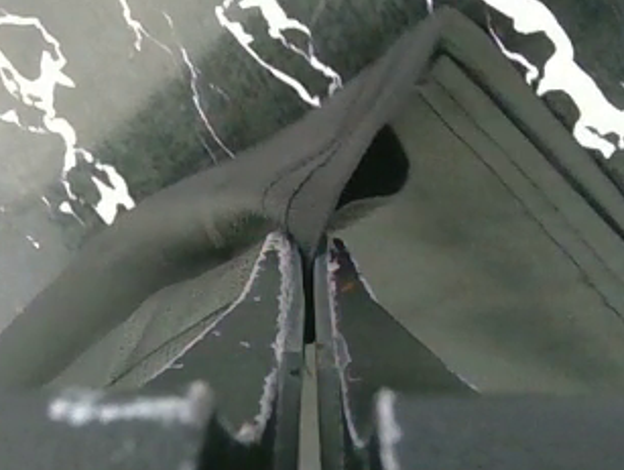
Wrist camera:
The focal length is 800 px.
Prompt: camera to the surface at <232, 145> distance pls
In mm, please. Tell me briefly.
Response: The surface at <232, 145> sits about 255 millimetres away.

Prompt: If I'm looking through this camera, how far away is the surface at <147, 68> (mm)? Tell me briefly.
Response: That's 258 millimetres.

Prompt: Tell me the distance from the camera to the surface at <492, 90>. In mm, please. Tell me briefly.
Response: 219 millimetres.

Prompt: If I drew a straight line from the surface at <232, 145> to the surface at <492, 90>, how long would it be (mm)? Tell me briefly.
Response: roughly 85 millimetres

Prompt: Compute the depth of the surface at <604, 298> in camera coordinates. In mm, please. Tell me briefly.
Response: About 225 millimetres from the camera.

